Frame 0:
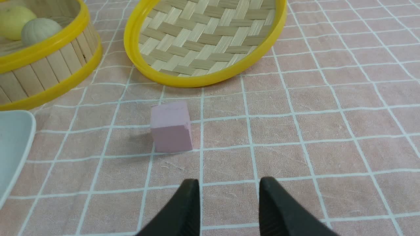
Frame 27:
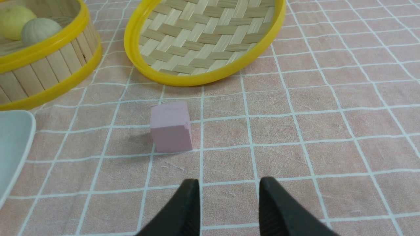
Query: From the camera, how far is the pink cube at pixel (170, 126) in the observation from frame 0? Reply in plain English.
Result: Around 0.265 m.
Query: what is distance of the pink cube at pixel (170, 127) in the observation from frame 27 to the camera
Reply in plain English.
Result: Its depth is about 0.266 m.
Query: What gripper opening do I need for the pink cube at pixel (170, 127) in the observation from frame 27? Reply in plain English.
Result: 0.036 m, roughly.
